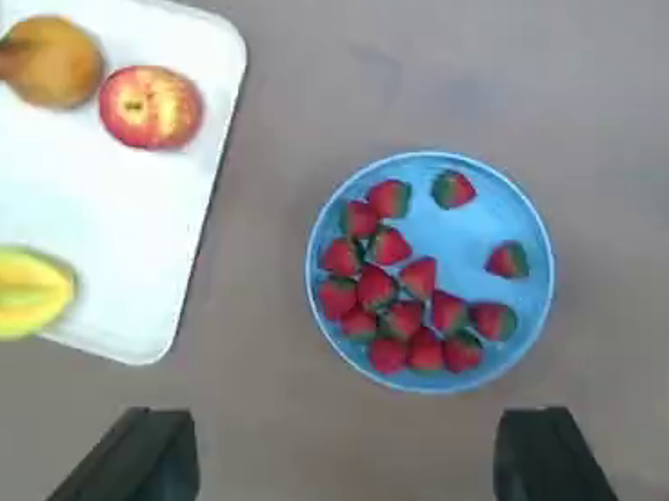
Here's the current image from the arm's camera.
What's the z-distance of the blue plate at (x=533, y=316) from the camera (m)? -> 0.554
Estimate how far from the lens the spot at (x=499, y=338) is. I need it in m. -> 0.556
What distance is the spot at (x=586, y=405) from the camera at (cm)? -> 58.5
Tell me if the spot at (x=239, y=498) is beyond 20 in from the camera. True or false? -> true
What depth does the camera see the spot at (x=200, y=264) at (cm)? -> 61.4
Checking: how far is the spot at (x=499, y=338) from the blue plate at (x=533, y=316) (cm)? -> 3.3
